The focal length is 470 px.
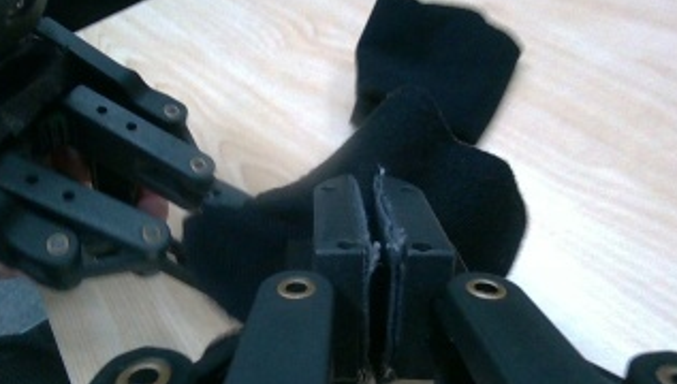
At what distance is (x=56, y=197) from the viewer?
0.394 ft

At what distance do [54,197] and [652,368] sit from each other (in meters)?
0.131

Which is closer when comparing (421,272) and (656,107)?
(421,272)

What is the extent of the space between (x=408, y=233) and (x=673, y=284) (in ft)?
0.554

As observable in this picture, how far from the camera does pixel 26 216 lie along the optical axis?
0.380 feet

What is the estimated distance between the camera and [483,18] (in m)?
0.279

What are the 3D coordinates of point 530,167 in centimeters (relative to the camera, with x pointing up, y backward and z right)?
(1.3, -24.3, 9.8)

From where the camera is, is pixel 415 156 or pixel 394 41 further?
pixel 394 41

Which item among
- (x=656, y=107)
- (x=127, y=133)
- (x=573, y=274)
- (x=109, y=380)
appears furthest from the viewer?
(x=656, y=107)

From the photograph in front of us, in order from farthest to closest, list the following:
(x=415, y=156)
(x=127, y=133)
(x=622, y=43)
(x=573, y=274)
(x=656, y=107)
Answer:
(x=622, y=43), (x=656, y=107), (x=573, y=274), (x=127, y=133), (x=415, y=156)

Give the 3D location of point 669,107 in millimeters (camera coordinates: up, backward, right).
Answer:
(46, -259, 179)

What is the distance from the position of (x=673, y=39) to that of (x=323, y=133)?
0.227 m

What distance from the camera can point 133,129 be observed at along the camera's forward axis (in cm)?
14.3

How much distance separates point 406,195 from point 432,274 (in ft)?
0.079

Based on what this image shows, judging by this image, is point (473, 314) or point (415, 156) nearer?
point (473, 314)

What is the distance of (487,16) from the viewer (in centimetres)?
34.4

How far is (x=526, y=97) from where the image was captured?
0.280 metres

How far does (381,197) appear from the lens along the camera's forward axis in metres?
0.097

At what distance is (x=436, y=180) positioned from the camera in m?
0.118

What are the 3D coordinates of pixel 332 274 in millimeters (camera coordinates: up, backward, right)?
(-14, -78, -1)

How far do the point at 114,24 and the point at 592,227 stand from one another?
1.378 feet

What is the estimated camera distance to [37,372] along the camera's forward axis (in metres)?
0.228

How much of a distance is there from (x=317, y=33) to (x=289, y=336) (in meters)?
0.331
